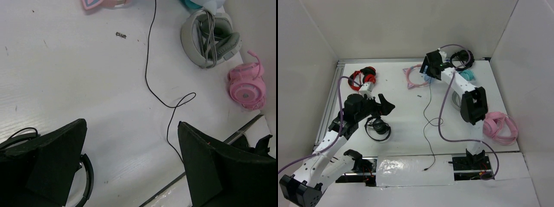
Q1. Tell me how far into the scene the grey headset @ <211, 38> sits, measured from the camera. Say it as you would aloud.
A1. Fifty-two centimetres

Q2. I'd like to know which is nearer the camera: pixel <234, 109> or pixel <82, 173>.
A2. Pixel <82, 173>

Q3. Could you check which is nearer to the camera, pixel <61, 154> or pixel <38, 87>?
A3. Pixel <61, 154>

